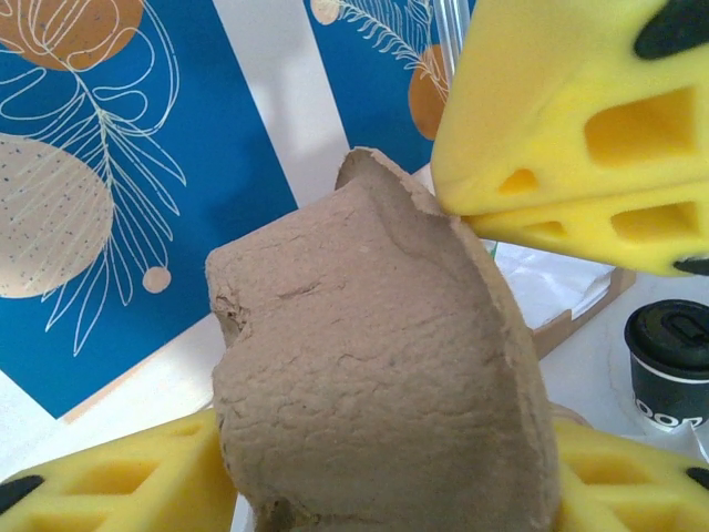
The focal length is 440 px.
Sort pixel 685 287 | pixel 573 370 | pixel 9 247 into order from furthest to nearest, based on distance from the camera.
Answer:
pixel 685 287, pixel 573 370, pixel 9 247

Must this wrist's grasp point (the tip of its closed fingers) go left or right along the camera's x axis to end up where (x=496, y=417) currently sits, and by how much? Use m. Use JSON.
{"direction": "right", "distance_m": 0.018}

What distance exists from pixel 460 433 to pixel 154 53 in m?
0.564

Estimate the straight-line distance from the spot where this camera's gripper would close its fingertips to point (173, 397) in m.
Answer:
0.617

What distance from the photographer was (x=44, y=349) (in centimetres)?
50.7

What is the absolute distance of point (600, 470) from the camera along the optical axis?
0.234 ft

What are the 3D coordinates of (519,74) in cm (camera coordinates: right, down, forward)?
(1.9, -2.2, 5.0)

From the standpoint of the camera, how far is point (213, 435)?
77 mm

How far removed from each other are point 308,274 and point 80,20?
51.9 cm

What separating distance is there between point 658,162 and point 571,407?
518mm

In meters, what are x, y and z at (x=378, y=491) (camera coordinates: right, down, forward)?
(0.003, 0.034, 0.066)

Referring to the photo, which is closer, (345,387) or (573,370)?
(345,387)

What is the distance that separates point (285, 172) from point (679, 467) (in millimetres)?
620

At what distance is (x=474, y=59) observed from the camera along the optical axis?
0.061 meters

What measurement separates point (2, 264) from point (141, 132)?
0.671 feet

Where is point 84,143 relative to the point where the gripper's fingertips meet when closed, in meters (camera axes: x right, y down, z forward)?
(-0.300, -0.169, 0.382)

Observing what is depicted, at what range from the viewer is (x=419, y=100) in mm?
768

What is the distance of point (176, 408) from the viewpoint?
63.6 centimetres

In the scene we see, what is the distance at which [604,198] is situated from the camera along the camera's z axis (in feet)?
0.181

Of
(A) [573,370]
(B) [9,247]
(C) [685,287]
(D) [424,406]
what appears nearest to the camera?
(D) [424,406]

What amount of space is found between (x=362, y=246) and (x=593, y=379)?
1.735ft

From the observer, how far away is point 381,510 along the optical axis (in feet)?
0.221

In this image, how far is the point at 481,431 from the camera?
0.061m

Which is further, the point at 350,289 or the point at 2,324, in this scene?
the point at 2,324

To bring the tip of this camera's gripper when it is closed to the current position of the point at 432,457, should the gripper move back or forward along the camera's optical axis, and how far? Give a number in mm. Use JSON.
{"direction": "back", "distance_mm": 31}

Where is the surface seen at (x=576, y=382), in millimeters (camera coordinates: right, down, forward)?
(262, 139, 511)

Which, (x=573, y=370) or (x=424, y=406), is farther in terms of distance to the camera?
(x=573, y=370)
